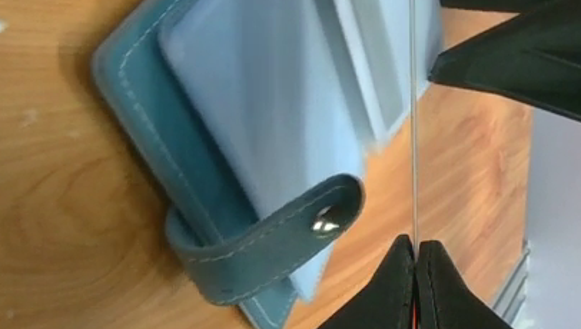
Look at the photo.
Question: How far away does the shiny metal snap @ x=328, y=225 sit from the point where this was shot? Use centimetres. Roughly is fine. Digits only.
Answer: 15

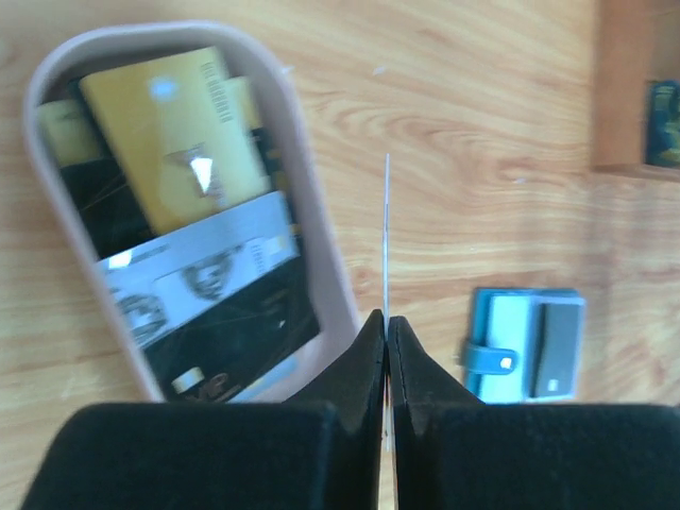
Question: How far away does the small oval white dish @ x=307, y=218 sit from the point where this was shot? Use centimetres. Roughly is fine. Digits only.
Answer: 26

